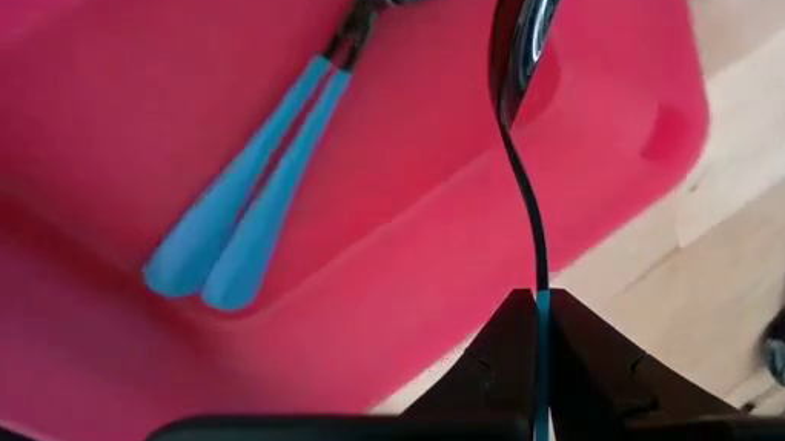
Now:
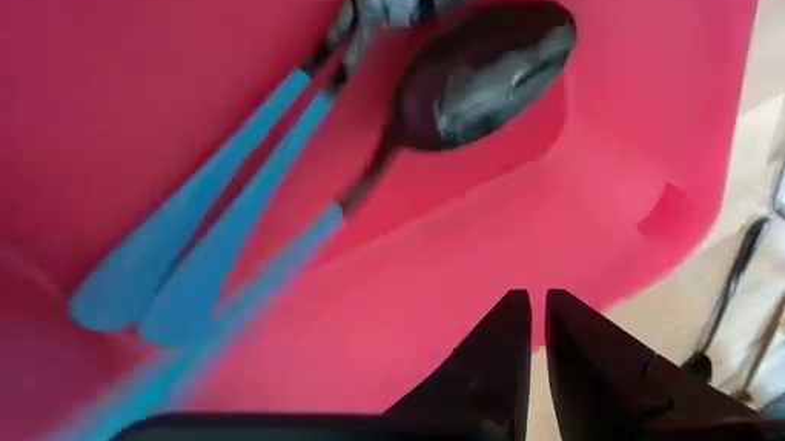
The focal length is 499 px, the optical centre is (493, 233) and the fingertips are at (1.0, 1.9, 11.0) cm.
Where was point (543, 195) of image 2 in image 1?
[553, 145]
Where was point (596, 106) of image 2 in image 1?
[584, 53]
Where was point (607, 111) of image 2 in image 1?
[594, 51]
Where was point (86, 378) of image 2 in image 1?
[165, 345]
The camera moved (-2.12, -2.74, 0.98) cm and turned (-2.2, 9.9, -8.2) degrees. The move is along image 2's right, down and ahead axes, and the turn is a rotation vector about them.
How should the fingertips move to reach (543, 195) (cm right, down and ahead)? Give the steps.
Same point in image 1: (553, 145)
Lens distortion: small
Without the rotation = (553, 145) rotated by (2.2, -9.9, 8.2) degrees = (480, 129)
Shift in y = 129 - 195 = -66 px
Pixels from centre = 129 - 233 = -104 px
Depth = (focal length * move down - pixels from centre * move ahead) / shift = (499 * (-2.74) - (-104) * 0.98) / (-66) = (-1367.26 - (-101.92)) / (-66) = -1265.34 / (-66) = 19.2 cm
Right of the camera = (x - centre x) * depth / focal length = (543 - 493) * 19.2 / 499 = 1.9 cm
Down from the camera = (y - centre y) * depth / focal length = (195 - 233) * 19.2 / 499 = -1.5 cm
From the fingertips = (right, down, depth) - fingertips = (1.9, -1.5, 19.2) - (1.0, 1.9, 11.0) = (0.9, -3.4, 8.2) cm
Would the fingertips close on that exact spot? no
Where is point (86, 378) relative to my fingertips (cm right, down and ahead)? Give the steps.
Same point in image 1: (165, 345)
Lens distortion: small
Without the rotation = (165, 345) rotated by (2.2, -9.9, 8.2) degrees = (13, 279)
Shift in y = 279 - 378 = -99 px
Pixels from centre = 279 - 233 = 46 px
Depth = (focal length * move down - pixels from centre * move ahead) / shift = (499 * (-2.74) - 46 * 0.98) / (-99) = (-1367.26 - 45.08) / (-99) = -1412.34 / (-99) = 14.3 cm
Right of the camera = (x - centre x) * depth / focal length = (86 - 493) * 14.3 / 499 = -11.7 cm
Down from the camera = (y - centre y) * depth / focal length = (378 - 233) * 14.3 / 499 = 4.2 cm
From the fingertips = (right, down, depth) - fingertips = (-11.7, 4.2, 14.3) - (1.0, 1.9, 11.0) = (-12.7, 2.3, 3.3) cm
Would the fingertips close on that exact spot? no
